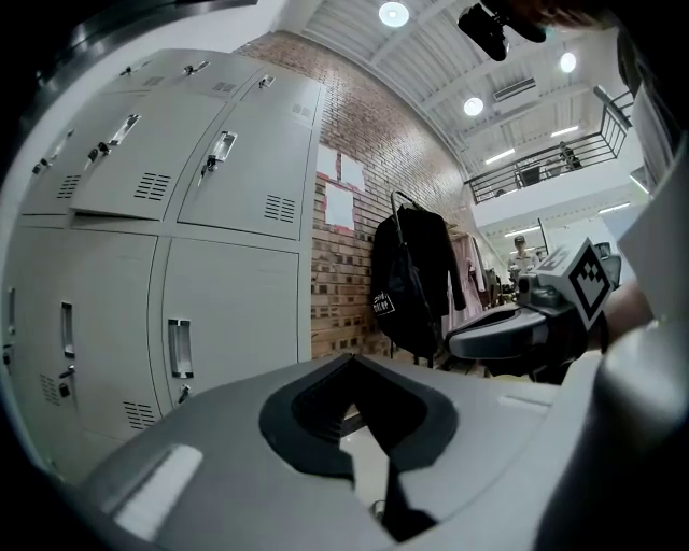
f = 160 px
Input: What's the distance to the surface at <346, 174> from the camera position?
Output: 105.1 cm
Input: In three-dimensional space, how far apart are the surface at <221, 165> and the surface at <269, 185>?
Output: 12.8 cm
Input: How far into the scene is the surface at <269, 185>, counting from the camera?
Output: 34.1 cm
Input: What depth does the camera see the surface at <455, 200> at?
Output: 244.6 cm
